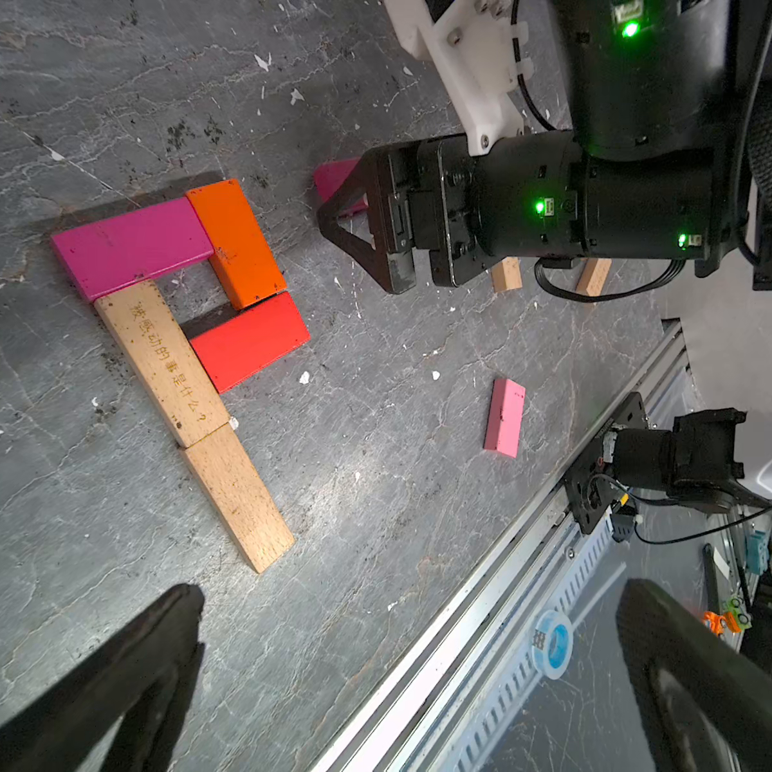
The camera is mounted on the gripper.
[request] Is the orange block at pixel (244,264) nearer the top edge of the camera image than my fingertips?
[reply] yes
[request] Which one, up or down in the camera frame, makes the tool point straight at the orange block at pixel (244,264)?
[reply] up
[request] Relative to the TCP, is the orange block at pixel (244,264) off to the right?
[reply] no
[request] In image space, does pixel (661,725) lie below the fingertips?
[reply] yes
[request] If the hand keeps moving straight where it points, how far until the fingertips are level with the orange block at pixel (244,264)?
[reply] 17.1cm
